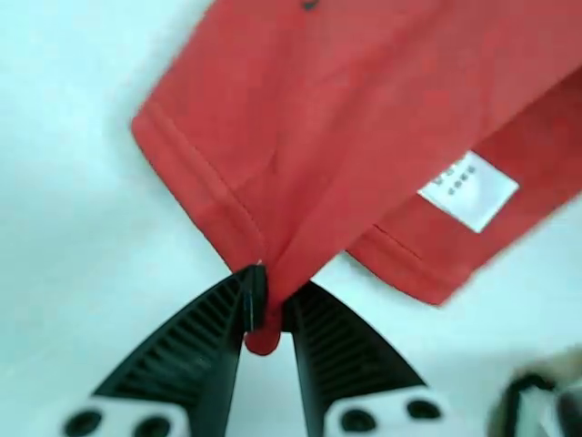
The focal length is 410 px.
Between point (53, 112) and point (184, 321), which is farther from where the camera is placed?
point (53, 112)

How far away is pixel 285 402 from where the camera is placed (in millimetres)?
256

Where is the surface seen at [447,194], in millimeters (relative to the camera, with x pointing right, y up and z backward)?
(74, 11, -196)

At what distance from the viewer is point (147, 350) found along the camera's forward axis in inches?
3.59

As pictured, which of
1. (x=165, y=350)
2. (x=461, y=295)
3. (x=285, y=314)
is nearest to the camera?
(x=165, y=350)

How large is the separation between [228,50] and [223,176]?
0.052 metres

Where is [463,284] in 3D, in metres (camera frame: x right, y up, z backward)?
(0.086, -0.033, -0.206)

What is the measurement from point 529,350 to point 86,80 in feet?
0.887

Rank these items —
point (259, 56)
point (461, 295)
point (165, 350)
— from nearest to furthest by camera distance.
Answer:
point (165, 350) < point (259, 56) < point (461, 295)

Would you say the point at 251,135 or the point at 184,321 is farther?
the point at 251,135

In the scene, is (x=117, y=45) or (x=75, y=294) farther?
(x=75, y=294)

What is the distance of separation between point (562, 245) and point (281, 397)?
179 millimetres

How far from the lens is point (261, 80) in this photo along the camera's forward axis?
173 mm

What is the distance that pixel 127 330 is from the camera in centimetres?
23.4

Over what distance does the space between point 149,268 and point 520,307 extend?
7.93 inches

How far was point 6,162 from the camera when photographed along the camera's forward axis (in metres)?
0.194

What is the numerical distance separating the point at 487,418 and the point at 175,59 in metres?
0.273

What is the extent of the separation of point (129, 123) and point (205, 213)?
0.054 m

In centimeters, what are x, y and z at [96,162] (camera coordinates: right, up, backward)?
(-9.1, 2.6, -19.3)

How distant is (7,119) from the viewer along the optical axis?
0.610 feet

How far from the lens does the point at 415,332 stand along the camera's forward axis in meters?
0.233

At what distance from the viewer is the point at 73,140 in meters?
0.189

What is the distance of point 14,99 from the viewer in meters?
0.182
